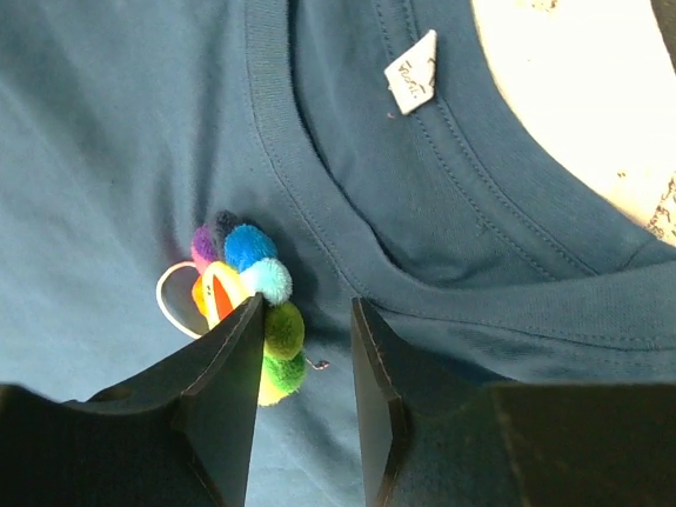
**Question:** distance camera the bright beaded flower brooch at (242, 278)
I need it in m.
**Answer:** 0.15 m

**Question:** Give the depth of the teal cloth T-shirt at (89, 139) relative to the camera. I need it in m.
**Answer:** 0.19 m

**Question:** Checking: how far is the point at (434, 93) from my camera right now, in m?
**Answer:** 0.13 m

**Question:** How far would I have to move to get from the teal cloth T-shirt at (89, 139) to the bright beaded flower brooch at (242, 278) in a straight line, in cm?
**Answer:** 10 cm

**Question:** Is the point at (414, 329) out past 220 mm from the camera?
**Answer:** no

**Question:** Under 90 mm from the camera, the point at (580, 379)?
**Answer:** no

